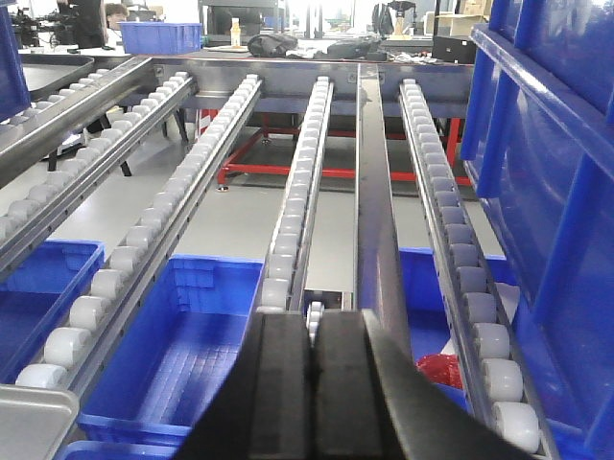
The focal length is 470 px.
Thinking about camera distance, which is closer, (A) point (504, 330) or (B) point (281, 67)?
(A) point (504, 330)

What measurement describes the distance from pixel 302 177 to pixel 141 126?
1.095 ft

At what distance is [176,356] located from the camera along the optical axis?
1.009m

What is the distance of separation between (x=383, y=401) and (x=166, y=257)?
18.10 inches

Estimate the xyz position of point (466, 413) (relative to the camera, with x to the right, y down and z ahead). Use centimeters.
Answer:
(2.6, 3.3, 7.7)

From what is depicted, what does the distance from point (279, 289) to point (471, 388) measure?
6.81 inches

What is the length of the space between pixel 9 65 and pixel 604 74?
0.764 meters

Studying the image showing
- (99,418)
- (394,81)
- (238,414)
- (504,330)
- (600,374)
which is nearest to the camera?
(238,414)

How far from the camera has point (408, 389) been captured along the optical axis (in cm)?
8.3

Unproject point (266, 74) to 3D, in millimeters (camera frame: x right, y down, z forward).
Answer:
(-87, -306, 1044)

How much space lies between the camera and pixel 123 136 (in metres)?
0.732

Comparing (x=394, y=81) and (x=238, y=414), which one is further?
(x=394, y=81)

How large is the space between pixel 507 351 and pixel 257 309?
19.9cm

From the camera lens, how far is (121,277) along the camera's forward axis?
432 mm

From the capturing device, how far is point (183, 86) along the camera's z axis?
3.246ft

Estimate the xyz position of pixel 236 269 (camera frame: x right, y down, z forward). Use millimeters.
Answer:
(-159, 131, 1085)

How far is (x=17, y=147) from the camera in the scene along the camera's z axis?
603 millimetres

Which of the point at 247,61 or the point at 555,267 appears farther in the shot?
the point at 247,61

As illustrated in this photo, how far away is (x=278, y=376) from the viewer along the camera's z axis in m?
0.088

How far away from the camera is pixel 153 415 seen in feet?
2.878

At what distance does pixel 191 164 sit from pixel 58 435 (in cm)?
42.4

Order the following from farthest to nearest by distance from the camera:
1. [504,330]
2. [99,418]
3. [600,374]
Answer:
[99,418] > [504,330] > [600,374]

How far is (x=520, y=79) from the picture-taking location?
0.392 m
